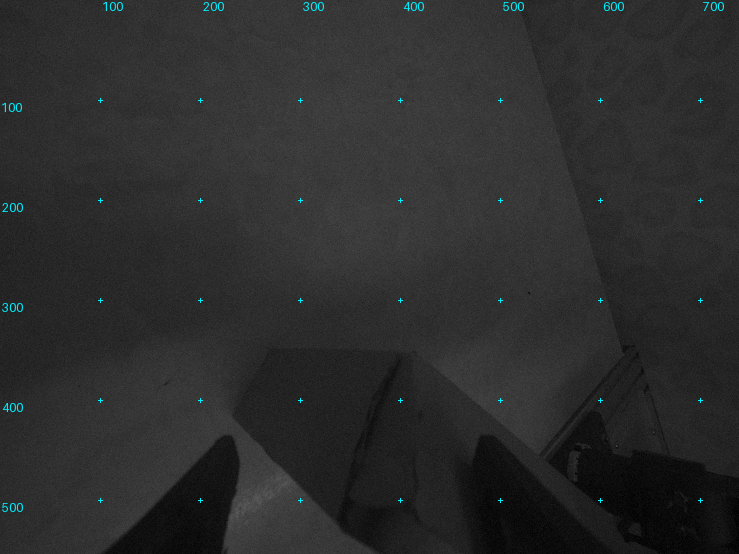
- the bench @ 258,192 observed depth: 0.247m.
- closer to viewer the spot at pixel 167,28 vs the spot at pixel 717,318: The spot at pixel 167,28.
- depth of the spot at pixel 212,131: 0.234m.
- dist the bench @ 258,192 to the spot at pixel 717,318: 0.729m.
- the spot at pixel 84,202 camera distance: 0.182m.
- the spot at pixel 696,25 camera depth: 0.483m.
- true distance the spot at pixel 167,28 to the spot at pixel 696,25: 0.705m.
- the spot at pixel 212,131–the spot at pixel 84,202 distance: 0.098m.
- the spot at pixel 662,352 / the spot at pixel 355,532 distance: 0.755m.
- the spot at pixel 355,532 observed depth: 0.078m.
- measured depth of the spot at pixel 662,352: 0.599m.
